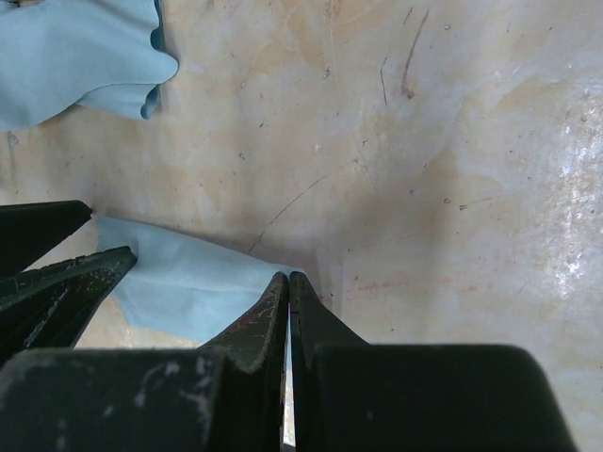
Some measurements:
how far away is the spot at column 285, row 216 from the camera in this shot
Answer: Its depth is about 16.0 centimeters.
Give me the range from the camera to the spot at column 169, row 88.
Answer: Approximately 16.6 centimeters.
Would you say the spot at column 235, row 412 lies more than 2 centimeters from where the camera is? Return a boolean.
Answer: true
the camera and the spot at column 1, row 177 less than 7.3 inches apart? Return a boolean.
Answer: false
